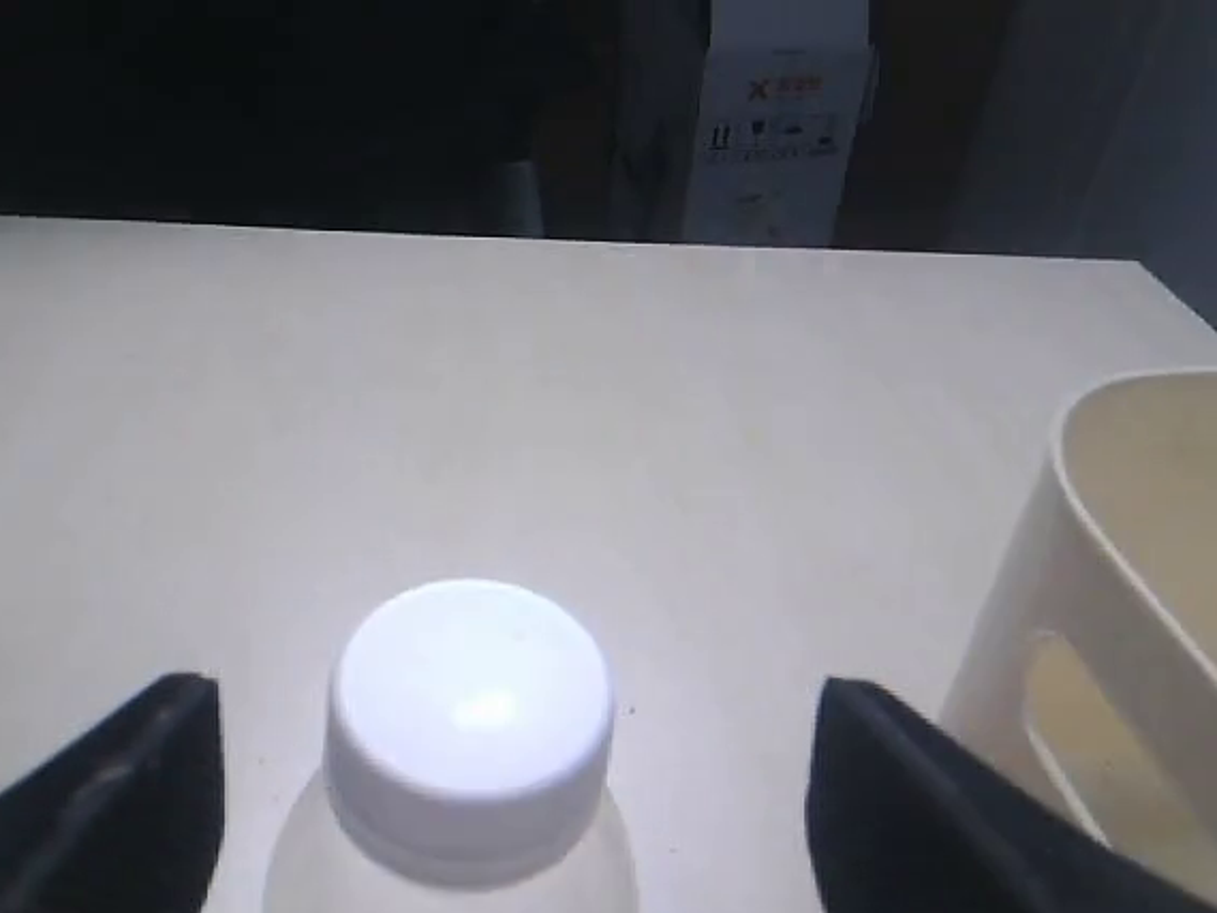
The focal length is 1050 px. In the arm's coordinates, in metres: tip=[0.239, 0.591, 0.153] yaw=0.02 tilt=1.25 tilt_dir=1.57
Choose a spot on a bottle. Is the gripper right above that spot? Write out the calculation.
Bottle: at (454, 888)
Spot straight below the gripper: (520, 786)
Offset right in the picture: about -0.007 m
Offset up in the picture: about -0.004 m
Picture right, in the arm's axes = (cos(yaw), sin(yaw)) = (cos(0.02), sin(0.02)) = (1.000, 0.020)
Picture up, in the arm's axes = (-sin(yaw), cos(yaw)) = (-0.020, 1.000)
Move = offset right * picture right + offset up * picture up = -0.007 * (1.000, 0.020) + (-0.004) * (-0.020, 1.000) = (-0.007, -0.004) m
New position = tip + move = (0.239, 0.591) + (-0.007, -0.004) = (0.232, 0.587) m
Distance to move = sqrt((-0.007)^2 + (-0.004)^2) = 0.008 m
Lined up (within 0.02 m)? 0.008 < 0.02, so yes
